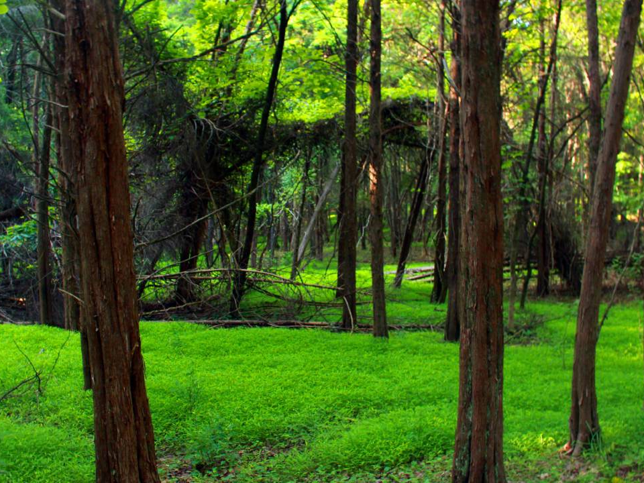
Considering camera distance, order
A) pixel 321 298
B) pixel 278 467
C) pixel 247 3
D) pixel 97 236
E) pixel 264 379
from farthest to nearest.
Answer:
pixel 321 298 → pixel 247 3 → pixel 264 379 → pixel 278 467 → pixel 97 236

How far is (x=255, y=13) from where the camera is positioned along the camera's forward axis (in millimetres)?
13758

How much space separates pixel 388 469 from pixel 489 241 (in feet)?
7.90

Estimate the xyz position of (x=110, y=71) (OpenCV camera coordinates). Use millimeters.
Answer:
(-1394, -1120, 4067)

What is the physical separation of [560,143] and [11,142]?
18.6 m

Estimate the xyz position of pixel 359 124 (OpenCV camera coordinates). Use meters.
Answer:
(0.86, -2.71, 14.36)

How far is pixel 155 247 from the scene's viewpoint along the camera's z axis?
505 inches

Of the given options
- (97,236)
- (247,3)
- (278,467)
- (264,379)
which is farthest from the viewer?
(247,3)

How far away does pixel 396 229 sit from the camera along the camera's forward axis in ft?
112

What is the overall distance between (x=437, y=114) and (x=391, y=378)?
7086 mm

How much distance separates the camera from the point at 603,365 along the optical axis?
9.23 metres

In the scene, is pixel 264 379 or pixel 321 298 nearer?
pixel 264 379

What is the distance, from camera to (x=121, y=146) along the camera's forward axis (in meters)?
4.17

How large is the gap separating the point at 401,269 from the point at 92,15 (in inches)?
526

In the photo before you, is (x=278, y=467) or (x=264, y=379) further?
(x=264, y=379)

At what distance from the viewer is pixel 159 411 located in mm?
6696

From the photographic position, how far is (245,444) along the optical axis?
20.2 ft

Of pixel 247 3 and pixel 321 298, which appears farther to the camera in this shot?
pixel 321 298

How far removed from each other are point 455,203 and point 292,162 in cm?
519

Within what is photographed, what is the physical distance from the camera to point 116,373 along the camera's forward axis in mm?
4184

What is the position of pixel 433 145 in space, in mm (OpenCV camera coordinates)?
(2541, -2175, 14130)

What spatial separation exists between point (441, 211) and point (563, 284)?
18.5 ft

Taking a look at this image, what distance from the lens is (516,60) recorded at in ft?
40.3
